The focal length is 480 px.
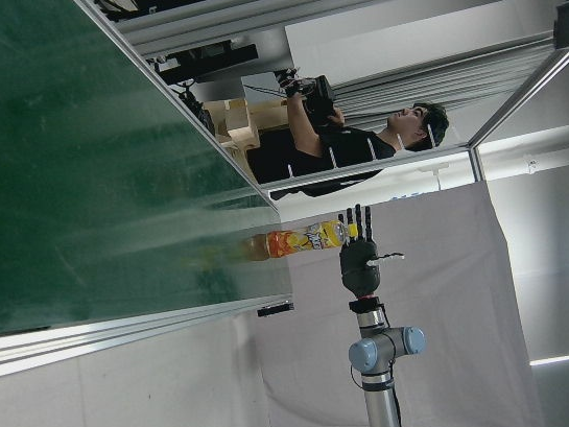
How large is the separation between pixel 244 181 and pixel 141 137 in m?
0.597

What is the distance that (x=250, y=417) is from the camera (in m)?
1.484

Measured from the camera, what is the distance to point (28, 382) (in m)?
0.542

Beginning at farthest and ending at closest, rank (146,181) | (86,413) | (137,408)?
(137,408), (86,413), (146,181)

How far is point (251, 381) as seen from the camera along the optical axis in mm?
1590

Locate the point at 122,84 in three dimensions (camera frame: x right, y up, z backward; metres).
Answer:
(-0.146, 0.117, -0.436)

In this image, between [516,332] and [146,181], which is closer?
[146,181]

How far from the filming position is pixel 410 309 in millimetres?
1723

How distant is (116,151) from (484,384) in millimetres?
1627

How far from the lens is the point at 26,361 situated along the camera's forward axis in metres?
0.237

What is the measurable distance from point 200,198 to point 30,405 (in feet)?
1.024

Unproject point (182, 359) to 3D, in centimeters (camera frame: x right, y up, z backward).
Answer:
(-21.8, -31.1, -102.1)

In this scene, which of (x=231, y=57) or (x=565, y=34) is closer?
(x=565, y=34)

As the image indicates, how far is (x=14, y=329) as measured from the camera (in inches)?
9.05

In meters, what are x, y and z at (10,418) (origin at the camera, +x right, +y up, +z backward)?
(-0.289, -0.217, -0.505)

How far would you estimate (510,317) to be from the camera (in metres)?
1.676

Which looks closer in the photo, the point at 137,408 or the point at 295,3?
the point at 295,3

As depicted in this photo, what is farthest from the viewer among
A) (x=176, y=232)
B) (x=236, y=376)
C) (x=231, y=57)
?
(x=236, y=376)

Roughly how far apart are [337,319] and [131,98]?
1.440 metres

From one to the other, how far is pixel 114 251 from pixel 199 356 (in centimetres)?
84.6

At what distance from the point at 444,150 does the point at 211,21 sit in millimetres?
1348

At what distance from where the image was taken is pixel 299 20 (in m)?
0.690

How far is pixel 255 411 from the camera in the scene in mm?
1575
